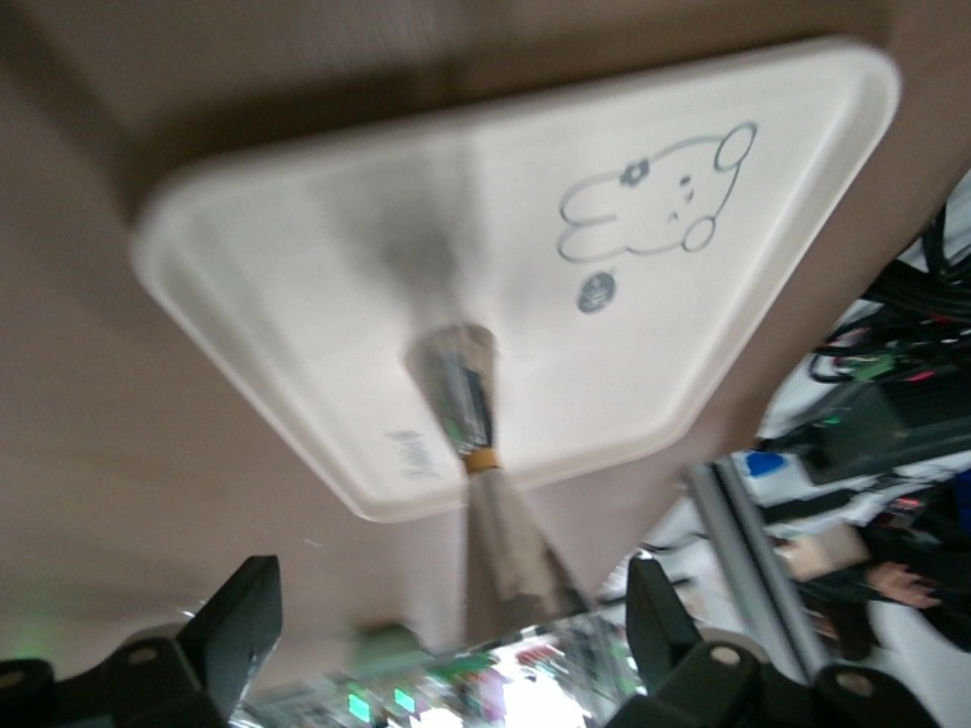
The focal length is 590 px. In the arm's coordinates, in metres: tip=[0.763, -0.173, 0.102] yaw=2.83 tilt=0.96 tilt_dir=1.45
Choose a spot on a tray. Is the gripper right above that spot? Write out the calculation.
Tray: at (272, 288)
Going straight down, the gripper lands at: (386, 310)
Error right in the image: about -0.034 m
Error up in the image: about 0.025 m
Image right, in the arm's axes = (cos(yaw), sin(yaw)) = (cos(2.83), sin(2.83)) = (-0.952, 0.307)
Image up, in the arm's axes = (-sin(yaw), cos(yaw)) = (-0.307, -0.952)
Move = error right * image right + error up * image up = -0.034 * (-0.952, 0.307) + 0.025 * (-0.307, -0.952) = (0.025, -0.034) m
Target = tip + move = (0.763, -0.173) + (0.025, -0.034) = (0.788, -0.207) m
Distance to move = sqrt(0.025^2 + (-0.034)^2) = 0.042 m
Lined up (within 0.02 m)? 0.042 >= 0.02, so no
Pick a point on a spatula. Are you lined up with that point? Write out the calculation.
Spatula: at (465, 401)
Going straight down, the gripper lands at: (386, 310)
Error right in the image: about 0.022 m
Error up in the image: about -0.035 m
Image right, in the arm's axes = (cos(yaw), sin(yaw)) = (cos(2.83), sin(2.83)) = (-0.952, 0.307)
Image up, in the arm's axes = (-sin(yaw), cos(yaw)) = (-0.307, -0.952)
Move = error right * image right + error up * image up = 0.022 * (-0.952, 0.307) + (-0.035) * (-0.307, -0.952) = (-0.010, 0.040) m
Target = tip + move = (0.763, -0.173) + (-0.010, 0.040) = (0.753, -0.133) m
Distance to move = sqrt((-0.010)^2 + 0.040^2) = 0.041 m
Lined up (within 0.02 m)? 0.041 >= 0.02, so no
